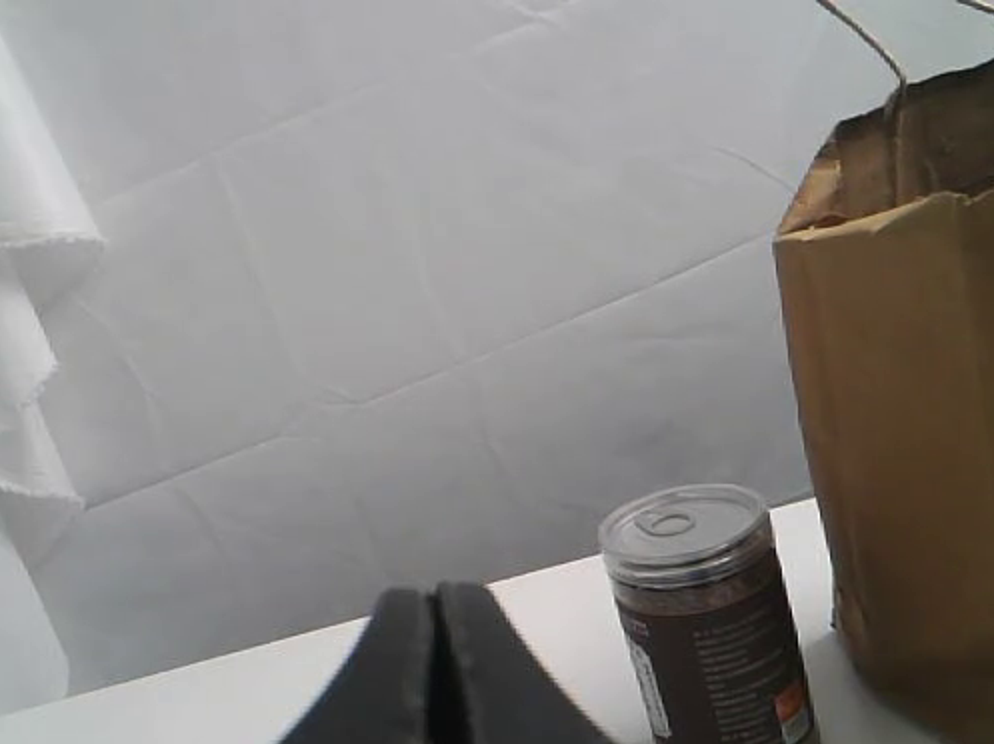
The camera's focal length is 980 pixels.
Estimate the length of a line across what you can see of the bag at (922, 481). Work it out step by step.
Actual span ~ 27.1 cm
Opposite edges: (922, 81), (922, 727)
Span in pixels = 727 - 81 = 646 px
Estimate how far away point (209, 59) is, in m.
0.743
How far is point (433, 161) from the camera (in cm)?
78.0
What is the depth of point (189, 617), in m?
0.937
